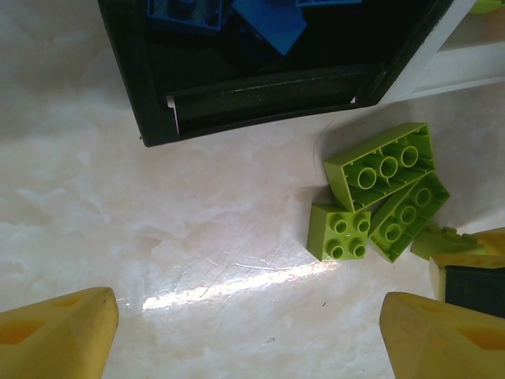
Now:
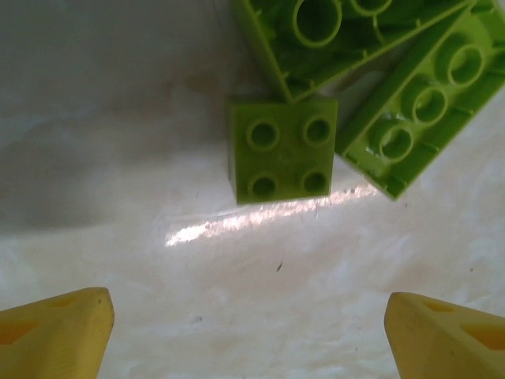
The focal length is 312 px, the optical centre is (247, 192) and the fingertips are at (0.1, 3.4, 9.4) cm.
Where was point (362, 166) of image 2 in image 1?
[377, 244]
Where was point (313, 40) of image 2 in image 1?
[364, 186]
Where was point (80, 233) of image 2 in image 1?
[221, 275]
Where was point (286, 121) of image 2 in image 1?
[351, 220]
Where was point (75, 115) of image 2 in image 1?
[240, 209]
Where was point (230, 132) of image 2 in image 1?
[320, 223]
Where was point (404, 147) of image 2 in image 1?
[396, 234]
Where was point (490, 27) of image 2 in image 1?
[432, 182]
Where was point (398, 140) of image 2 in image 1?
[393, 230]
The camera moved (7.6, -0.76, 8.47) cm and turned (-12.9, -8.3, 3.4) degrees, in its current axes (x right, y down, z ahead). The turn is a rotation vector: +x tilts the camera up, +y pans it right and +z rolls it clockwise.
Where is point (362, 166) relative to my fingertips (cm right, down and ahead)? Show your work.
In image 1: (377, 244)
Lens distortion: small
Corrected for the turn = (377, 244) rotated by (12.9, 8.3, -3.4) degrees = (433, 165)
Disparity in x = 433 - 362 = 71 px
Pixels from centre = 433 - 247 = 186 px
Depth = (focal length × move right - pixels from centre × move ahead) / disparity = (312 × 7.6 - 186 × 8.47) / 71 = (2371.2 - 1575.42) / 71 = 795.78 / 71 = 11.2 cm
Right of the camera = (x - centre x) × depth / focal length = (362 - 247) × 11.2 / 312 = 4.1 cm
Down from the camera = (y - centre y) × depth / focal length = (166 - 192) × 11.2 / 312 = -0.9 cm
From the fingertips = (right, down, depth) - fingertips = (4.1, -0.9, 11.2) - (0.1, 3.4, 9.4) = (4.0, -4.3, 1.8) cm
Between the fingers? no
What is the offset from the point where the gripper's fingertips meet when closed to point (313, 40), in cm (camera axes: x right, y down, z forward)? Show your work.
In image 1: (364, 186)
Lens distortion: small
Corrected for the turn = (364, 186) rotated by (12.9, 8.3, -3.4) degrees = (421, 102)
Disparity in x = 421 - 313 = 108 px
Pixels from centre = 421 - 247 = 174 px
Depth = (focal length × move right - pixels from centre × move ahead) / disparity = (312 × 7.6 - 174 × 8.47) / 108 = (2371.2 - 1473.78) / 108 = 897.42 / 108 = 8.3 cm
Right of the camera = (x - centre x) × depth / focal length = (313 - 247) × 8.3 / 312 = 1.8 cm
Down from the camera = (y - centre y) × depth / focal length = (40 - 192) × 8.3 / 312 = -4.0 cm
From the fingertips = (right, down, depth) - fingertips = (1.8, -4.0, 8.3) - (0.1, 3.4, 9.4) = (1.7, -7.4, -1.1) cm
Between the fingers? no
